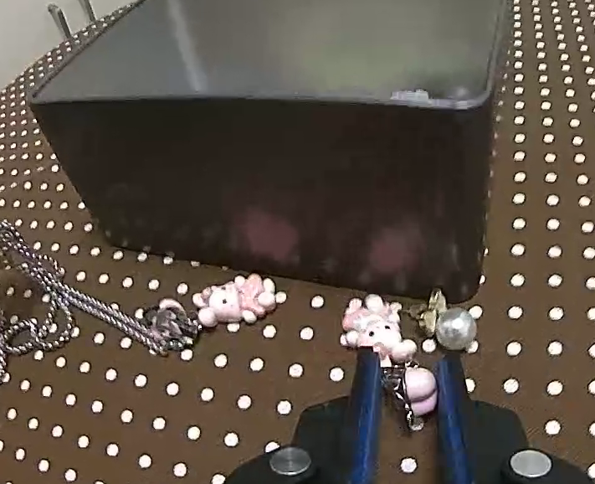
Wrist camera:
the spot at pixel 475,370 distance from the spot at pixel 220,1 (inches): 7
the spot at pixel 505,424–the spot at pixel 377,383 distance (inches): 1
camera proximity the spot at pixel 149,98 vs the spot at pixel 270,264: spot at pixel 149,98
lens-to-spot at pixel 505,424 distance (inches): 3
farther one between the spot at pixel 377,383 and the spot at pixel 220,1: spot at pixel 220,1
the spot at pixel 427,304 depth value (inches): 6
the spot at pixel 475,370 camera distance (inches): 5
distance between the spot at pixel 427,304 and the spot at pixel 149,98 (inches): 4
